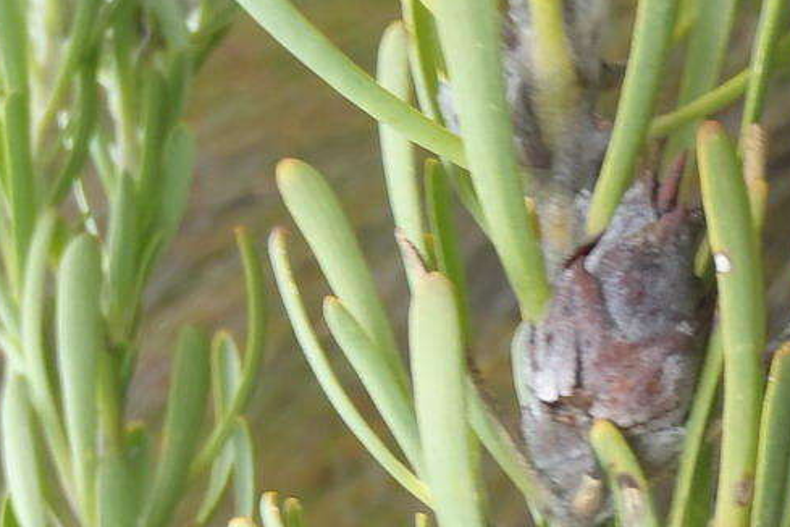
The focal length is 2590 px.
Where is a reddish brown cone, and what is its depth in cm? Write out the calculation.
Pixel: (619, 338)
Opposite edges: (563, 489), (680, 170)
Apparent size = sqrt((680 - 563)^2 + (489 - 170)^2) = 340 px
Actual size ≈ 2.1 cm
Depth = focal length * actual size / apparent size = 2590 * 2.1 / 340 = 16.0 cm
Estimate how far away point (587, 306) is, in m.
0.158
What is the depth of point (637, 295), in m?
0.158
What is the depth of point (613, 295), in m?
0.159
